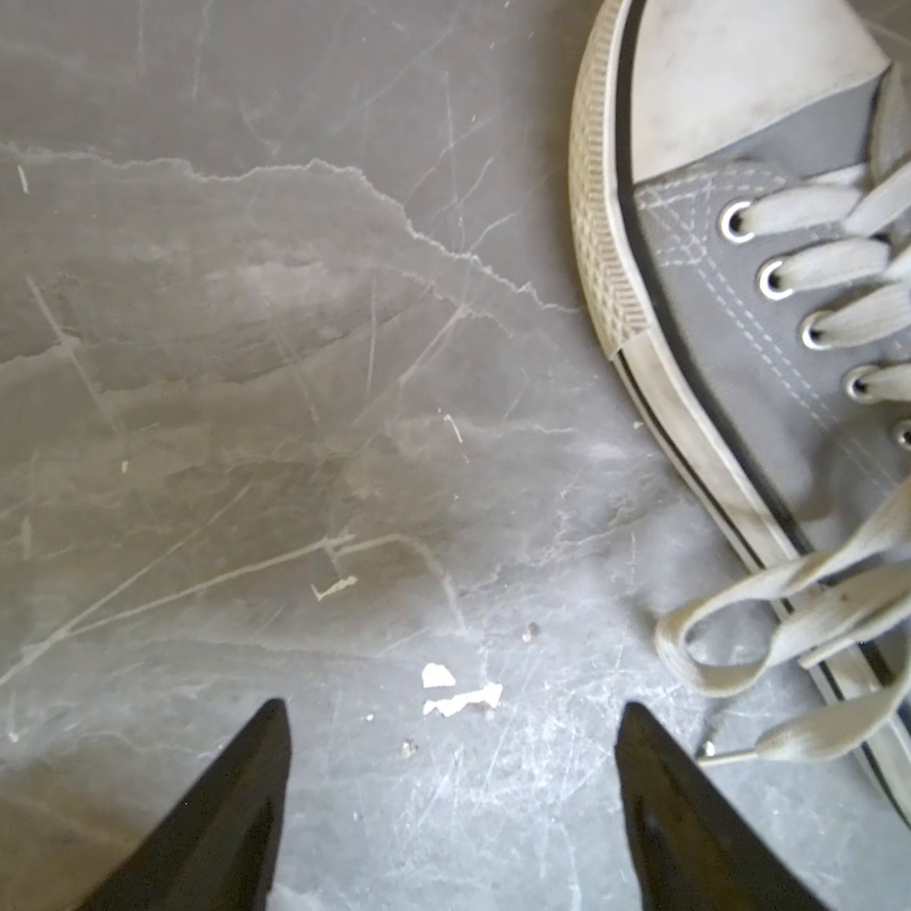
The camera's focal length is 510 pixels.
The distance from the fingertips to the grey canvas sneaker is 0.118 m.
